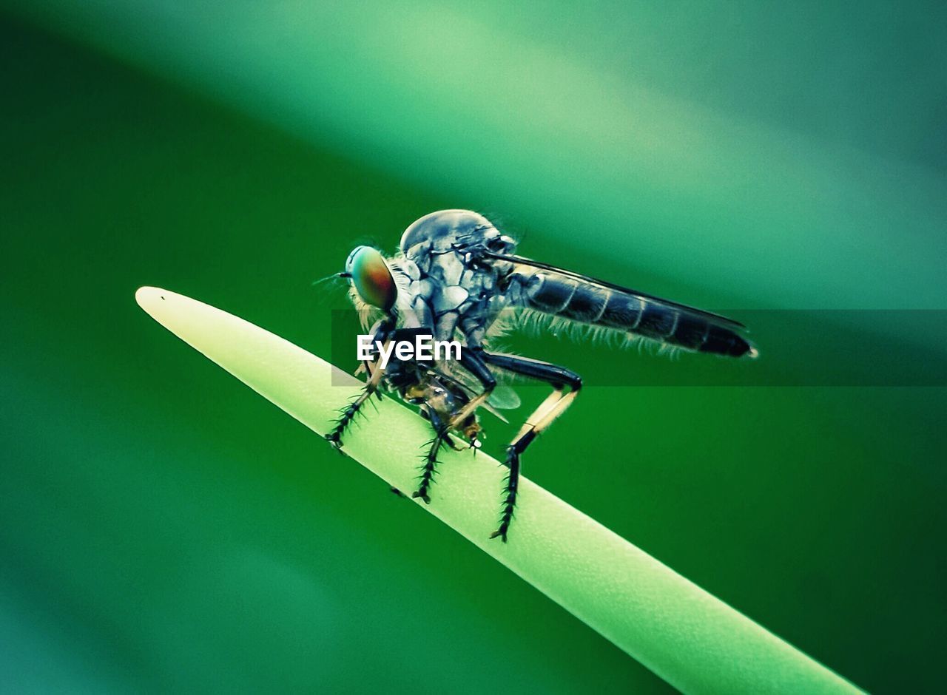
(1) The surface at 112,181 from the surface at 571,430, distance, in inches? No need to be exact.
Solution: 1 inch
